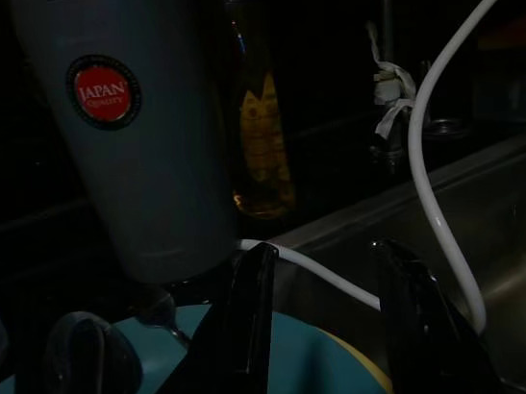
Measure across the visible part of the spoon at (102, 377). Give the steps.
Real span ≈ 5.3 cm
Opposite edges: (45, 361), (139, 388)
Span in pixels = √((139 − 45)² + (388 − 361)²) = 98 px
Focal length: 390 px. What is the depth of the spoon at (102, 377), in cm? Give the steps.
Distance from the camera = focal length × real span ÷ span in pixels = 390 × 5.3 ÷ 98 = 21.1 cm
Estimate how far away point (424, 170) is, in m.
0.31
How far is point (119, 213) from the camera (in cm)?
30.2
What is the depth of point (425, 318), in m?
0.08
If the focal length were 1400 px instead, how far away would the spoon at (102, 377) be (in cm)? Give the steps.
Distance from the camera = focal length × real span ÷ span in pixels = 1400 × 5.3 ÷ 98 = 75.7 cm
